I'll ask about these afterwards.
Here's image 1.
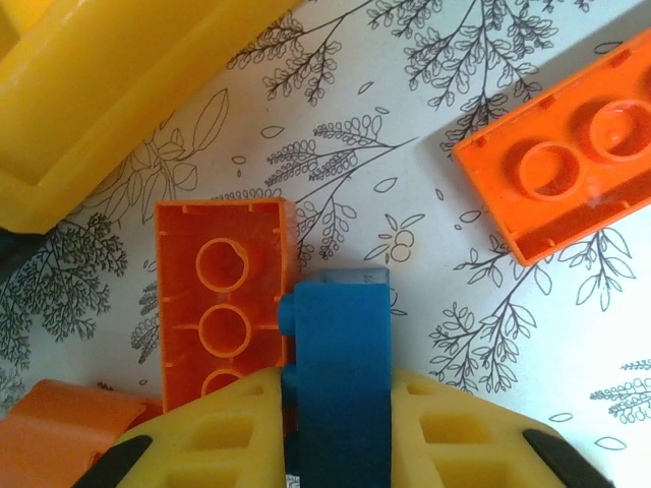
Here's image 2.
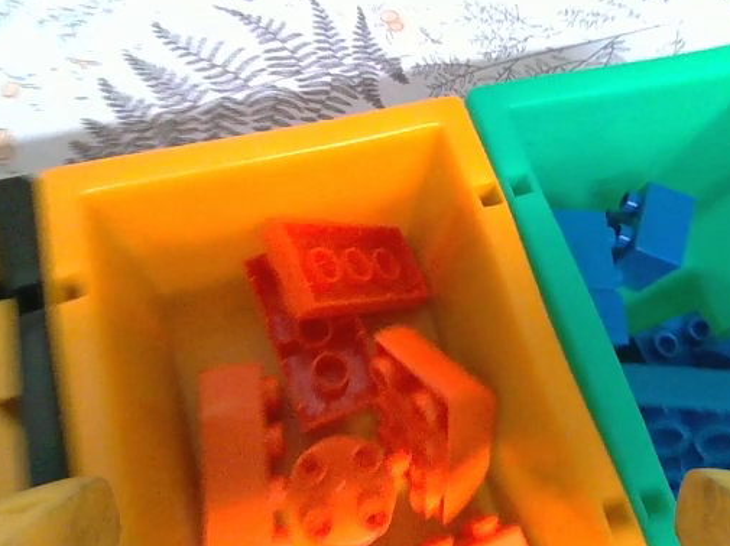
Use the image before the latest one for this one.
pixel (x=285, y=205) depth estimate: 10 centimeters.
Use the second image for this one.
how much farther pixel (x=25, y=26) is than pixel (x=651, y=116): 7 centimeters.
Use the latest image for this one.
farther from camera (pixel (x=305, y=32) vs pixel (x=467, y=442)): Pixel (x=305, y=32).
